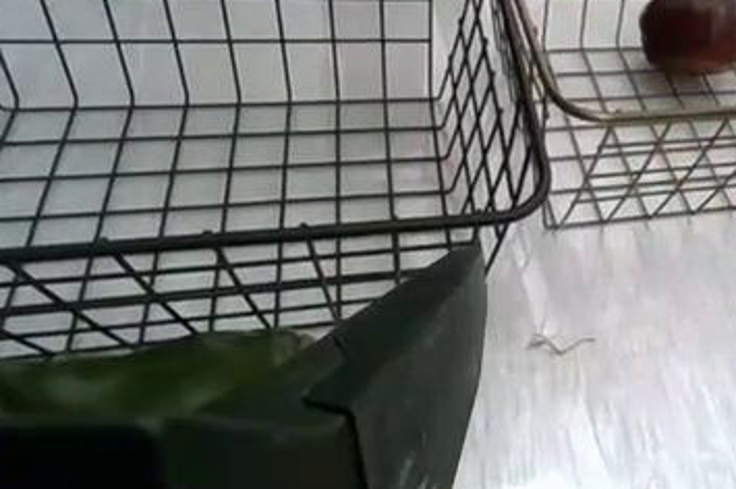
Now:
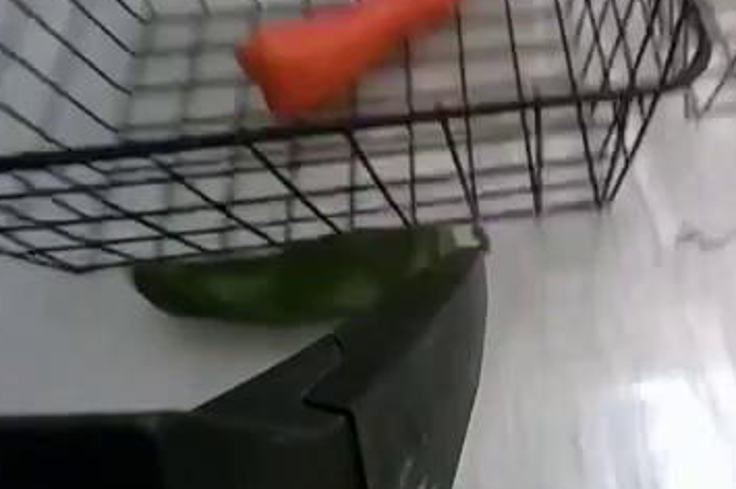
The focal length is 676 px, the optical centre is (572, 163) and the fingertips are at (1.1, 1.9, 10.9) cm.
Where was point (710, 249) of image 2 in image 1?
[558, 355]
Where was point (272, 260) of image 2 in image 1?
[121, 360]
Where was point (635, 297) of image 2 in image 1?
[487, 401]
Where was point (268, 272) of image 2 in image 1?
[114, 372]
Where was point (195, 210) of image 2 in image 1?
[45, 312]
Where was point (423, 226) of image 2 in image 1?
[284, 331]
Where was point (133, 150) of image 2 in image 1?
out of view
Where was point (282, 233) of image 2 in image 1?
[137, 335]
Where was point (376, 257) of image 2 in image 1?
[231, 359]
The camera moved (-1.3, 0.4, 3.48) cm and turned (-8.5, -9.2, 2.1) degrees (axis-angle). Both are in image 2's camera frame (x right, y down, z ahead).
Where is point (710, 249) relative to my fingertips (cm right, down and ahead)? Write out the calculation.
In image 1: (558, 355)
Lens distortion: small
Corrected for the turn = (558, 355) rotated by (8.5, 9.2, -2.1) degrees = (671, 250)
Shift in x = 671 - 710 = -39 px
Pixels from centre = 671 - 572 = 99 px
Depth = (focal length * move right - pixels from centre * move ahead) / shift = (676 * (-1.3) - 99 * 3.48) / (-39) = (-878.8 - 344.52) / (-39) = -1223.32 / (-39) = 31.4 cm
Right of the camera = (x - centre x) * depth / focal length = (710 - 572) * 31.4 / 676 = 6.4 cm
Down from the camera = (y - centre y) * depth / focal length = (249 - 163) * 31.4 / 676 = 4.0 cm
From the fingertips = (right, down, depth) - fingertips = (6.4, 4.0, 31.4) - (1.1, 1.9, 10.9) = (5.3, 2.1, 20.5) cm
Is that point where the fingertips would close? no
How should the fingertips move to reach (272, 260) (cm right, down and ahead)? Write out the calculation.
In image 1: (121, 360)
Lens distortion: small
Corrected for the turn = (121, 360) rotated by (8.5, 9.2, -2.1) degrees = (279, 256)
Shift in x = 279 - 272 = 7 px, too small to triangulate
Depth ~ 26.7 cm
Right of the camera = (x - centre x) * depth / focal length = (272 - 572) * 26.7 / 676 = -11.8 cm
Down from the camera = (y - centre y) * depth / focal length = (260 - 163) * 26.7 / 676 = 3.8 cm
From the fingertips = (right, down, depth) - fingertips = (-11.8, 3.8, 26.7) - (1.1, 1.9, 10.9) = (-12.9, 1.9, 15.8) cm
Is that point where the fingertips would close? no
